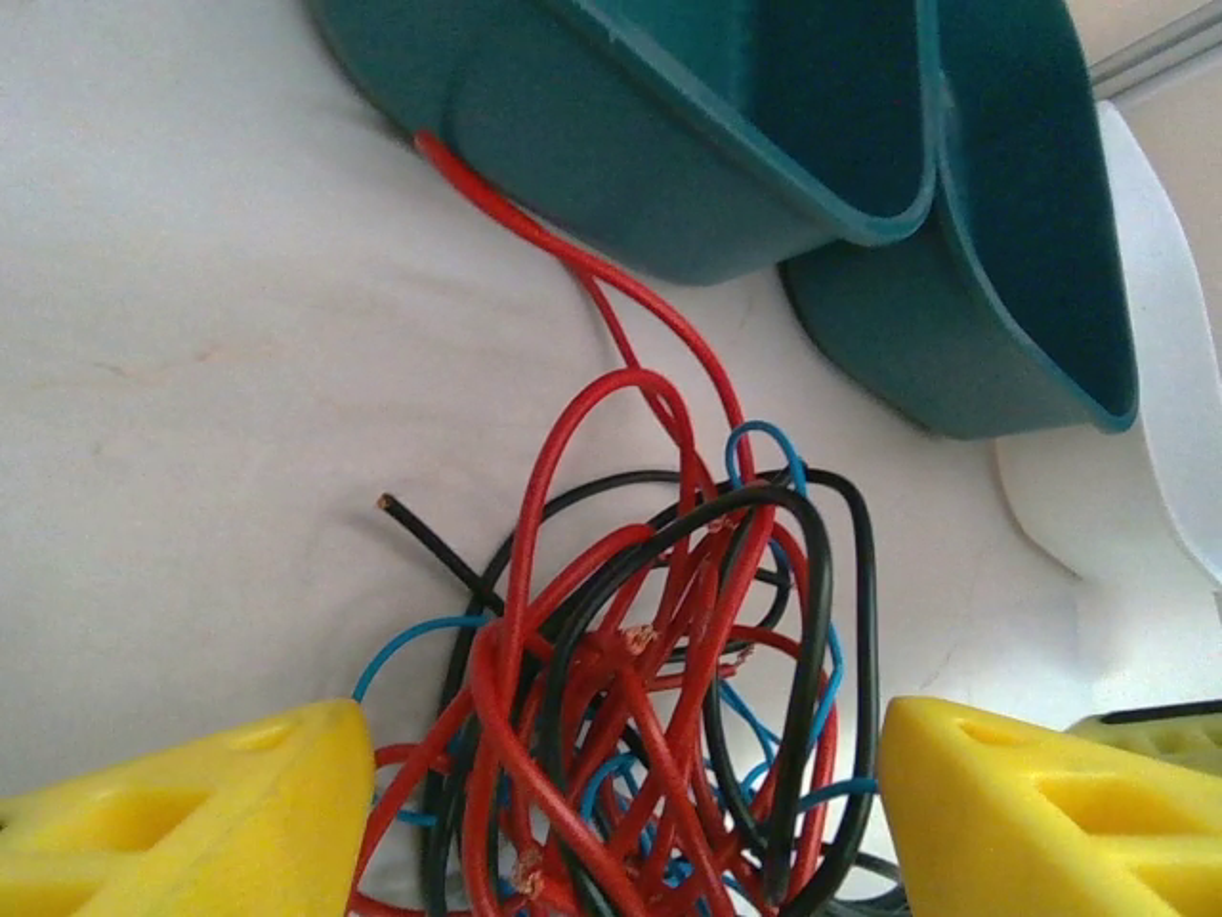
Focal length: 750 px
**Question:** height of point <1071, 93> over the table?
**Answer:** It's 5.7 centimetres up.

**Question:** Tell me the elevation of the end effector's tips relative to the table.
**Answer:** The drop is 6.5 centimetres.

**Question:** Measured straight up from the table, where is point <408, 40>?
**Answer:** Its height is 2.8 centimetres.

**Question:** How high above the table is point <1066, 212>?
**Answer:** Its height is 4.9 centimetres.

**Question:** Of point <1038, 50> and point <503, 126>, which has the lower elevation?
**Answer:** Point <503, 126> is lower.

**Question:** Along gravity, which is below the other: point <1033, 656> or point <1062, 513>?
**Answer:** Point <1033, 656> is lower.

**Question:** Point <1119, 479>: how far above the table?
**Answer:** Its height is 5.2 centimetres.

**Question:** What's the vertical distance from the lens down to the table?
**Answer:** It's 13.9 centimetres up.

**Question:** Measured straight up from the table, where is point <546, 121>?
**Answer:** Its height is 3.6 centimetres.

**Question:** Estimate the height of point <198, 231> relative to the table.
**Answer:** Its height is 0.0 centimetres.

